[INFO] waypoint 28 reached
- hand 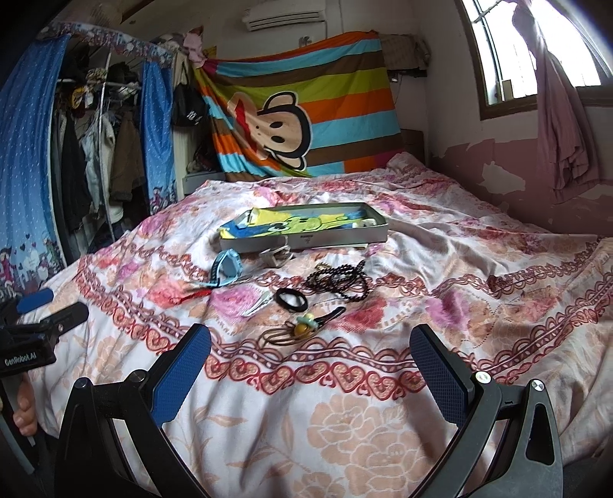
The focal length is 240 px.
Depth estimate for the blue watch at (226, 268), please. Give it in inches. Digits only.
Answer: 16.2
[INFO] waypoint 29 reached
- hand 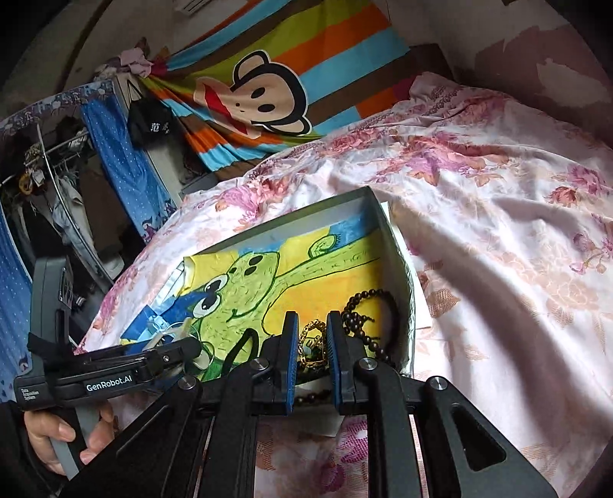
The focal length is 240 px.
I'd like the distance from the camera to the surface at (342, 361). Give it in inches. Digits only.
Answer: 3.2
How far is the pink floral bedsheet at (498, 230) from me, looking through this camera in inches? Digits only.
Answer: 7.4
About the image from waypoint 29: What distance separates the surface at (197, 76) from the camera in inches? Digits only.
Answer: 42.1
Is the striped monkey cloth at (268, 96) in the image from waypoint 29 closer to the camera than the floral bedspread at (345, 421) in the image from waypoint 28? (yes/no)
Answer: no
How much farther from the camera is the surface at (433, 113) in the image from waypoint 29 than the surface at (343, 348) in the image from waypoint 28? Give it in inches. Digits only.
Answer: 21.9
